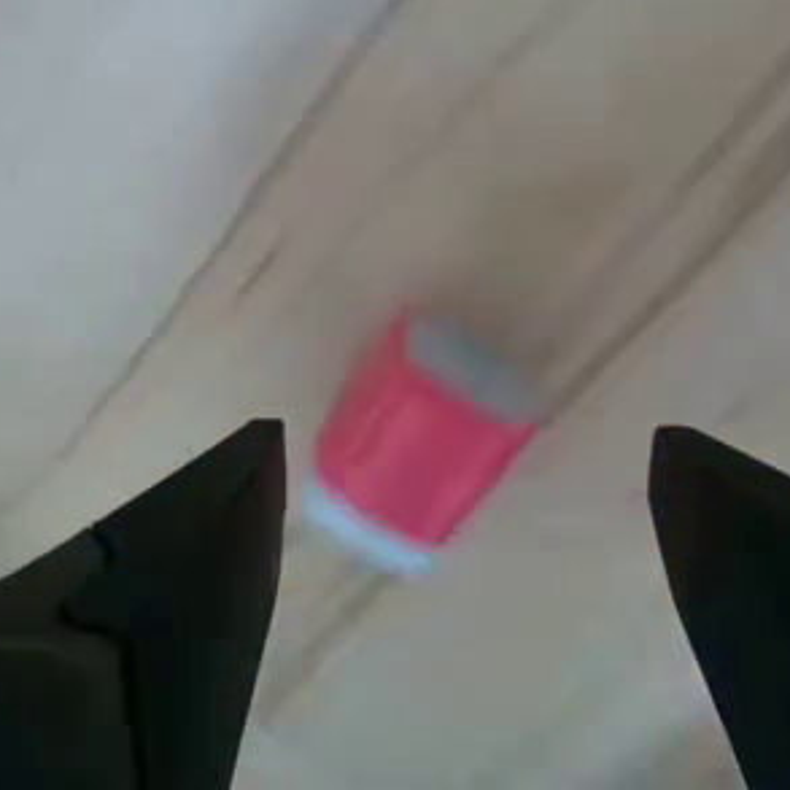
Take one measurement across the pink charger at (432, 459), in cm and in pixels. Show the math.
Physical span ≈ 2.9 cm
Opposite edges: (343, 392), (483, 497)
Apparent span = √((483 - 343)² + (497 - 392)²) = 175 px
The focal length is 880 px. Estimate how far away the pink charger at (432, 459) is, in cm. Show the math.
Distance from the camera = focal length · physical span / apparent span = 880 · 2.9 / 175 = 14.6 cm
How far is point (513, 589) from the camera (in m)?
0.189
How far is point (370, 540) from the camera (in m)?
0.149
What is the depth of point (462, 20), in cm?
14.6
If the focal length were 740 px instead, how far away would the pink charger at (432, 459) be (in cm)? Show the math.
Distance from the camera = focal length · physical span / apparent span = 740 · 2.9 / 175 = 12.3 cm
